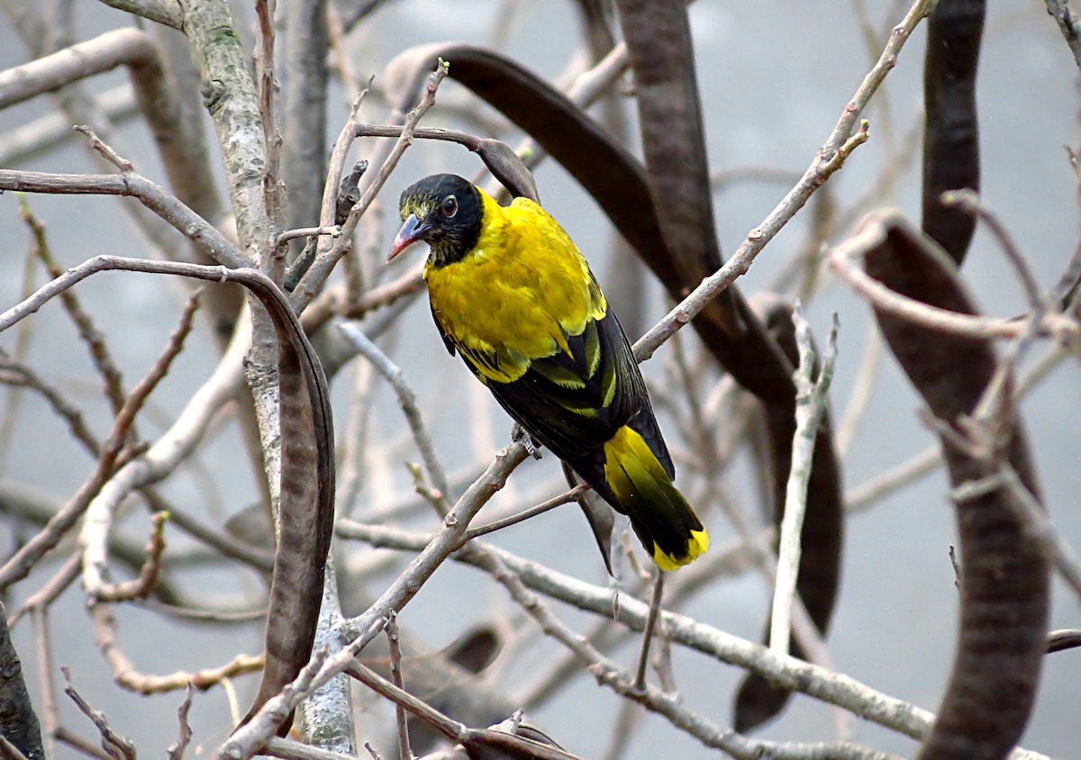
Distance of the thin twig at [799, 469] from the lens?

about 83.0 centimeters

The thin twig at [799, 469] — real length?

about 17.1 centimeters

